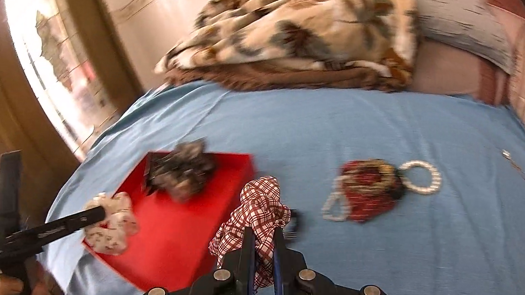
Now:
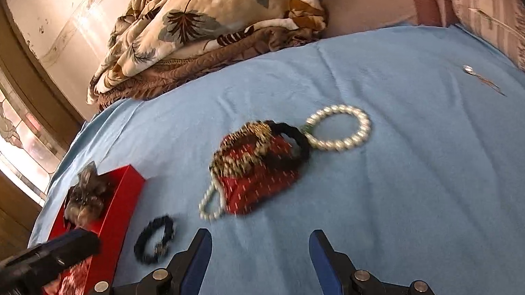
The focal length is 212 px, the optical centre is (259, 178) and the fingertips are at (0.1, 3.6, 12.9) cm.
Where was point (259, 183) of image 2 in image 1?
[379, 204]
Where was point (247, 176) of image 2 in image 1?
[371, 197]
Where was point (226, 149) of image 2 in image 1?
[356, 173]
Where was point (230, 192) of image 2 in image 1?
[355, 205]
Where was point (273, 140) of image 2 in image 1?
[392, 178]
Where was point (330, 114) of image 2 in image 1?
[416, 166]
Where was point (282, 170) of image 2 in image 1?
[393, 199]
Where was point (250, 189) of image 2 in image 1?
[373, 207]
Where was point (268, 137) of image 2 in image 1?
[392, 176]
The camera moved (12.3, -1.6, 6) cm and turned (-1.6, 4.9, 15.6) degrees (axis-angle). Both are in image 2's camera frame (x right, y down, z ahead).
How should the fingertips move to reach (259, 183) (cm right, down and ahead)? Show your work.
Match in image 1: (379, 204)
Lens distortion: too large to triangulate
Estimated depth ≈ 17.2 cm
Right of the camera = (x − centre x) × depth ÷ focal length = (259 − 259) × 17.2 ÷ 212 = 0.0 cm
Down from the camera = (y − centre y) × depth ÷ focal length = (183 − 178) × 17.2 ÷ 212 = 0.4 cm
From the fingertips = (right, down, depth) − fingertips = (0.0, 0.4, 17.2) − (0.1, 3.6, 12.9) = (-0.1, -3.2, 4.3) cm
Between the fingers? no
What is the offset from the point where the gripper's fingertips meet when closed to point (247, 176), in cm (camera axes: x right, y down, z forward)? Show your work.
Match in image 1: (371, 197)
Lens distortion: too large to triangulate
Estimated depth ≈ 17.0 cm
Right of the camera = (x − centre x) × depth ÷ focal length = (247 − 259) × 17.0 ÷ 212 = -1.0 cm
Down from the camera = (y − centre y) × depth ÷ focal length = (176 − 178) × 17.0 ÷ 212 = -0.2 cm
From the fingertips = (right, down, depth) − fingertips = (-1.0, -0.2, 17.0) − (0.1, 3.6, 12.9) = (-1.1, -3.8, 4.1) cm
Between the fingers? no
